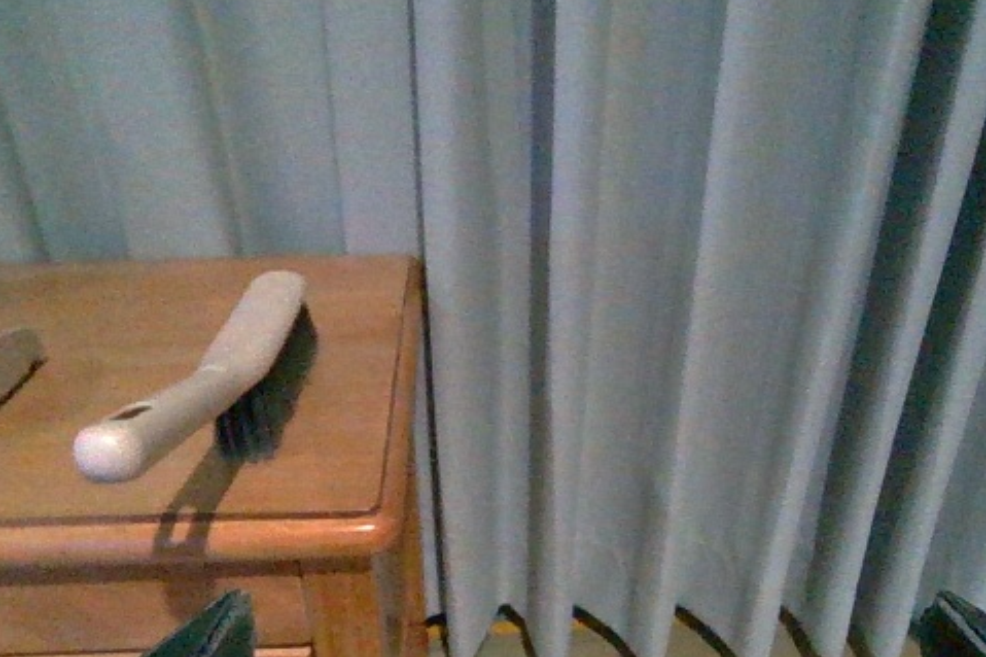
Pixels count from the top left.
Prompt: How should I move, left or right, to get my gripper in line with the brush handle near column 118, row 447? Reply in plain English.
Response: To reach the brush handle near column 118, row 447, the hand has to go left.

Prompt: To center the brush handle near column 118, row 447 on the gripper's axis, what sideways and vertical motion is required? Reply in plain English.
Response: To center the brush handle near column 118, row 447 on the tool axis, the gripper moves 14.6 cm left and 7.5 cm down.

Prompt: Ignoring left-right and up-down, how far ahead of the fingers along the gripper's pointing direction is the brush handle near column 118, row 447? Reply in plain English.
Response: Along the tool axis, the brush handle near column 118, row 447 sits beyond the tool tip by 16.7 cm.

